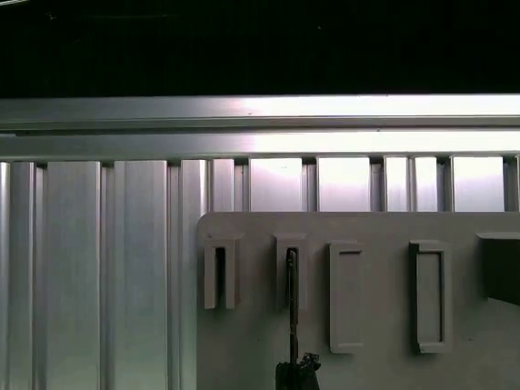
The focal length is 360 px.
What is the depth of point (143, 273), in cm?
20.7
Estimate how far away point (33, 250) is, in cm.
20.8
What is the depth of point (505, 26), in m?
0.860
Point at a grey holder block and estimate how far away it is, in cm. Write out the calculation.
Pixel: (430, 256)
Opposite edges: (430, 241), (433, 352)
Apparent size = sqrt((433 - 430)^2 + (352 - 241)^2) = 111 px
True size: about 6.0 cm
Depth = focal length * true size / apparent size = 360 * 6.0 / 111 = 19.5 cm
